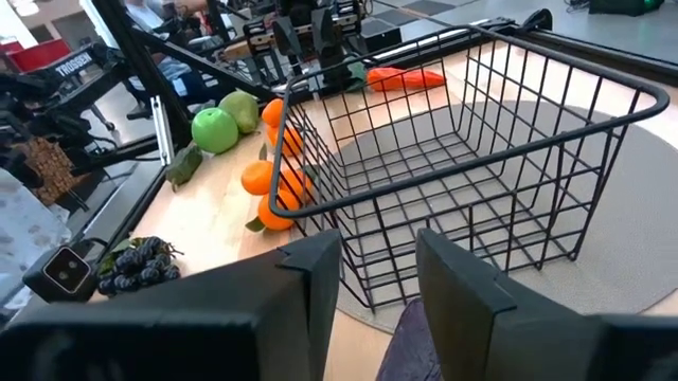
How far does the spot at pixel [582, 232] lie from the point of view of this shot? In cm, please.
23.8 cm
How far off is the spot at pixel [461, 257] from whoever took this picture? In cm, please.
8.5 cm
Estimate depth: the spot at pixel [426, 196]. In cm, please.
35.1 cm
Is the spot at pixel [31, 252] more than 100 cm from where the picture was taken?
yep
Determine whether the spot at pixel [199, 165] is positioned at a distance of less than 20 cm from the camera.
nope
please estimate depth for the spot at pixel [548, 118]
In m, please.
0.410 m
